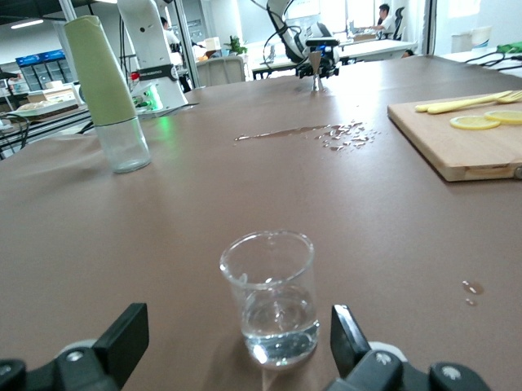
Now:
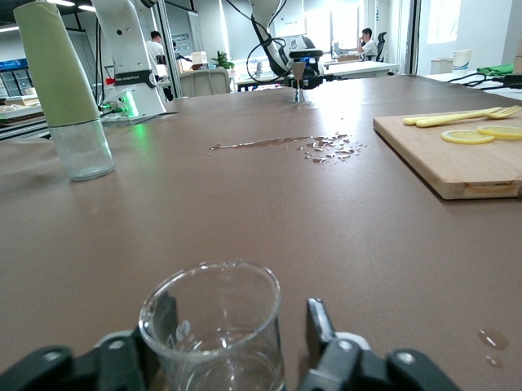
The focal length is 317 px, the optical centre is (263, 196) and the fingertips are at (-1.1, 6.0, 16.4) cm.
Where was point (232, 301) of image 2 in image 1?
[277, 259]
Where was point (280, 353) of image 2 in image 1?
[311, 298]
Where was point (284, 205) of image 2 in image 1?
[307, 190]
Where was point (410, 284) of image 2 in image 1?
[412, 251]
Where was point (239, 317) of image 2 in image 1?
[282, 270]
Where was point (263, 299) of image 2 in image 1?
[300, 257]
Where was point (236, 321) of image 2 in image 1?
[280, 273]
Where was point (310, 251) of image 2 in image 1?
[330, 227]
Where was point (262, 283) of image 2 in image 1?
[299, 245]
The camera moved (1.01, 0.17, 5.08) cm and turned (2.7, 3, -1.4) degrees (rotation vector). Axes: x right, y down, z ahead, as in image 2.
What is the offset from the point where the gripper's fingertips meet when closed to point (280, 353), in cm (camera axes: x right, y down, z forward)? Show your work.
Same point in image 1: (311, 298)
Lens distortion: small
Corrected for the turn = (311, 298) rotated by (-2.7, -3, 1.4) degrees = (292, 315)
Disparity in y = 315 − 353 = -38 px
Pixels from centre = 315 − 196 = 119 px
Depth = (focal length × move down − pixels from centre × move ahead) / disparity = (317 × 0.17 − 119 × 5.08) / (-38) = (53.89 − 604.52) / (-38) = -550.63 / (-38) = 14.5 cm
Right of the camera = (x − centre x) × depth / focal length = (280 − 263) × 14.5 / 317 = 0.8 cm
Down from the camera = (y − centre y) × depth / focal length = (353 − 196) × 14.5 / 317 = 7.2 cm
From the fingertips = (right, down, depth) − fingertips = (0.8, 7.2, 14.5) − (-1.1, 6.0, 16.4) = (1.9, 1.2, -1.9) cm
Would closing now pinch that exact spot? maybe
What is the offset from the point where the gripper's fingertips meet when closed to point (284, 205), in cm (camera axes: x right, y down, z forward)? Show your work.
Same point in image 1: (307, 190)
Lens distortion: small
Corrected for the turn = (307, 190) rotated by (-2.7, -3, 1.4) degrees = (290, 206)
Disparity in x = 290 − 284 = 6 px, too small to triangulate
Depth ≈ 31.6 cm
Right of the camera = (x − centre x) × depth / focal length = (284 − 263) × 31.6 / 317 = 2.1 cm
Down from the camera = (y − centre y) × depth / focal length = (205 − 196) × 31.6 / 317 = 0.9 cm
From the fingertips = (right, down, depth) − fingertips = (2.1, 0.9, 31.6) − (-1.1, 6.0, 16.4) = (3.2, -5.1, 15.2) cm
Would closing now pinch that exact spot? no
